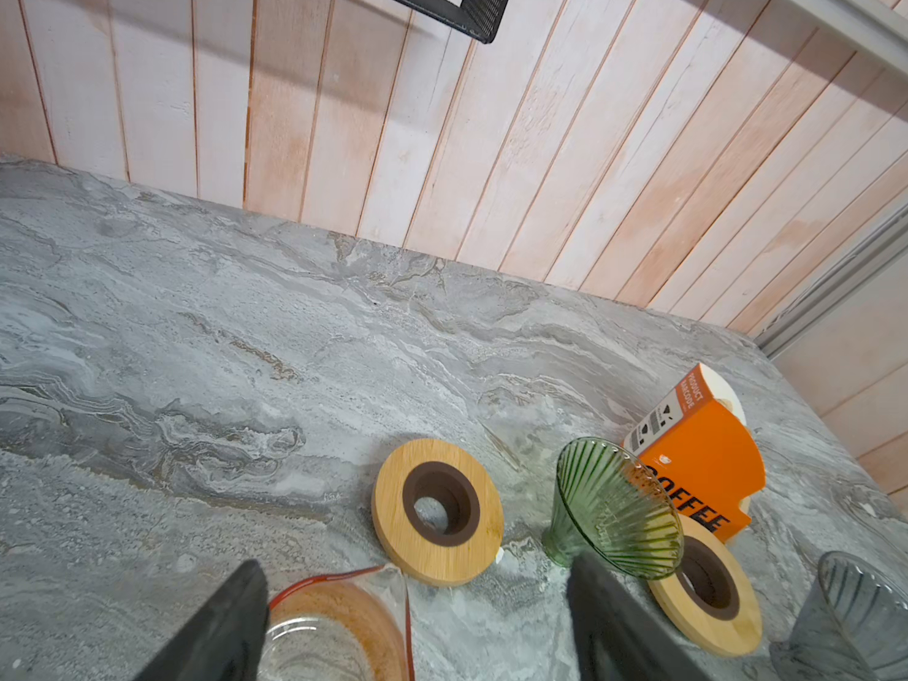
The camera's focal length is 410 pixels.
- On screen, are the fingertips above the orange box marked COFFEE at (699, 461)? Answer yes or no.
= No
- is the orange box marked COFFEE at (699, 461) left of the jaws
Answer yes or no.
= No
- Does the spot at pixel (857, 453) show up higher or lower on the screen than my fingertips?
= Higher
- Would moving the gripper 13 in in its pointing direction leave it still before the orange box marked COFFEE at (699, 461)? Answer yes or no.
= No
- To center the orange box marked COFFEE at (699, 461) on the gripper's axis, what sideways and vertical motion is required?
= Right 10.2 in and down 6.6 in
